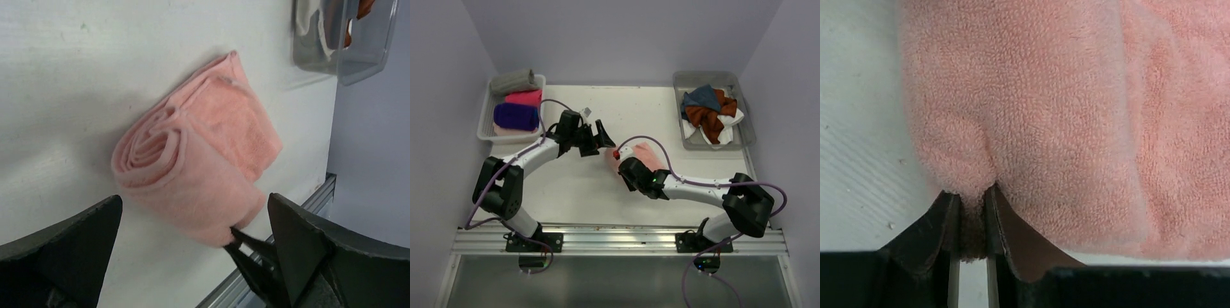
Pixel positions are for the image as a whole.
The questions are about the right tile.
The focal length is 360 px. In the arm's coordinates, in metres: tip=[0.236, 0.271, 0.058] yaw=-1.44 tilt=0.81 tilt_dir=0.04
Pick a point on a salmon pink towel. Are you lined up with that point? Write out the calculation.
Salmon pink towel: pixel (1043, 79)
Where the gripper would land if lowered straight down: (973, 193)
Gap right in the image: about 0.022 m
Gap up in the image: about 0.044 m
Image right, in the arm's axes = (cos(yaw), sin(yaw)) = (cos(-1.44), sin(-1.44)) = (0.130, -0.991)
Image up, in the arm's axes = (-sin(yaw), cos(yaw)) = (0.991, 0.130)
Move = gap right * image right + gap up * image up = 0.022 * (0.130, -0.991) + 0.044 * (0.991, 0.130) = (0.046, -0.016) m
Target = tip + move = (0.236, 0.271) + (0.046, -0.016) = (0.282, 0.255) m
Length of the move = sqrt(0.046^2 + (-0.016)^2) = 0.049 m
Lined up (within 0.02 m)? 0.049 >= 0.02, so no
